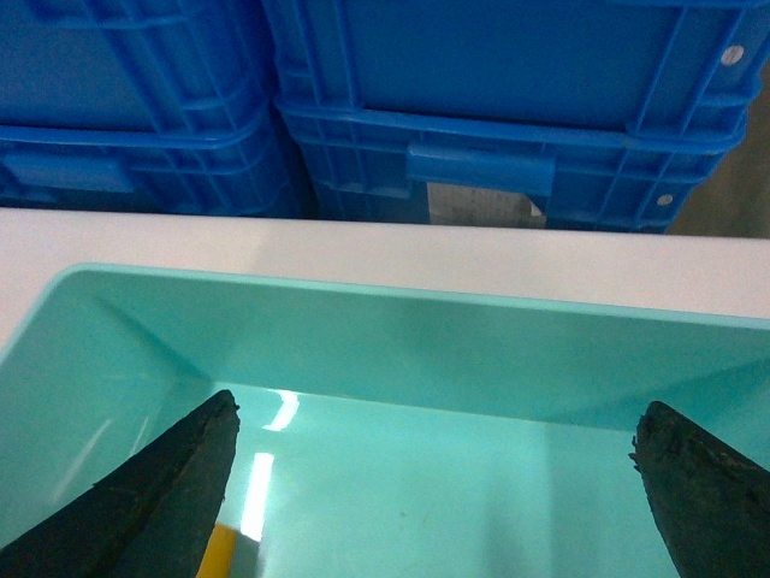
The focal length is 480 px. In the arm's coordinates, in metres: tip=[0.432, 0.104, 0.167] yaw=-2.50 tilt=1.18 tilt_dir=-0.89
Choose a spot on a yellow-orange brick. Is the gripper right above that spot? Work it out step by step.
Yellow-orange brick: at (219, 552)
Where the gripper would land: (448, 553)
Offset right in the picture ~ -0.105 m
Offset up in the picture ~ -0.003 m
Picture right, in the arm's axes = (cos(yaw), sin(yaw)) = (cos(-2.50), sin(-2.50)) = (-0.801, -0.598)
Picture up, in the arm's axes = (-sin(yaw), cos(yaw)) = (0.598, -0.801)
Move = offset right * picture right + offset up * picture up = -0.105 * (-0.801, -0.598) + (-0.003) * (0.598, -0.801) = (0.082, 0.065) m
Goal = tip + move = (0.432, 0.104) + (0.082, 0.065) = (0.514, 0.169) m
Distance to move = sqrt(0.082**2 + 0.065**2) = 0.105 m
Lined up (within 0.02 m)? 0.105 >= 0.02, so no
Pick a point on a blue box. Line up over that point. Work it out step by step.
Blue box: at (481, 72)
Where the gripper would land: (448, 553)
Offset right in the picture ~ 0.036 m
Offset up in the picture ~ 0.260 m
Picture right, in the arm's axes = (cos(yaw), sin(yaw)) = (cos(-2.50), sin(-2.50)) = (-0.801, -0.598)
Picture up, in the arm's axes = (-sin(yaw), cos(yaw)) = (0.598, -0.801)
Move = offset right * picture right + offset up * picture up = 0.036 * (-0.801, -0.598) + 0.260 * (0.598, -0.801) = (0.127, -0.230) m
Goal = tip + move = (0.432, 0.104) + (0.127, -0.230) = (0.559, -0.126) m
Distance to move = sqrt(0.127**2 + (-0.230)**2) = 0.263 m
Already lined up (within 0.02 m)? 0.263 >= 0.02, so no
